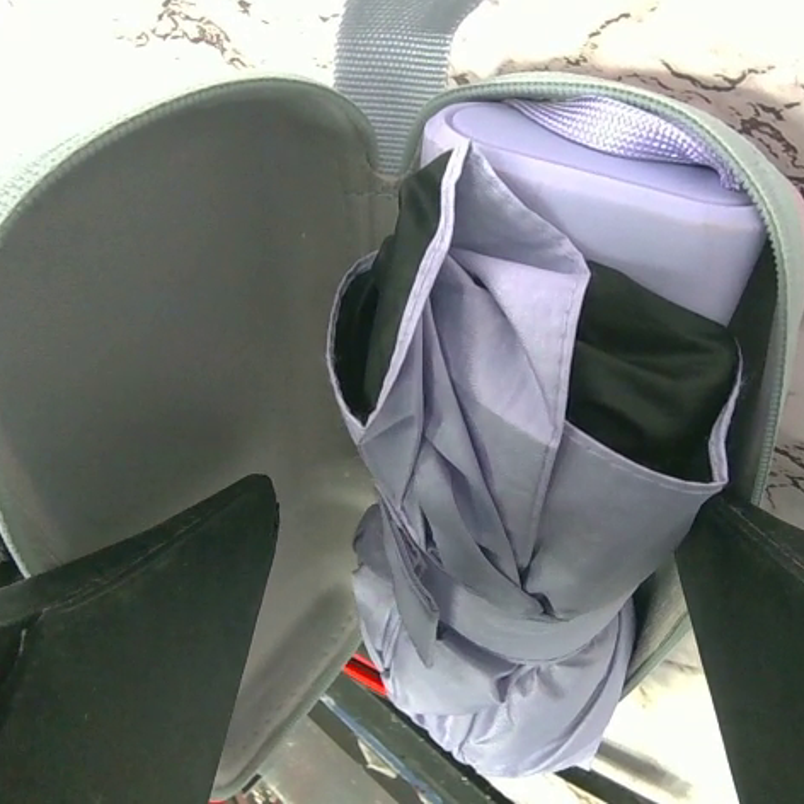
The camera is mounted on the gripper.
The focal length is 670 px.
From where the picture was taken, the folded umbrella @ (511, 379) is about 4 inches away.
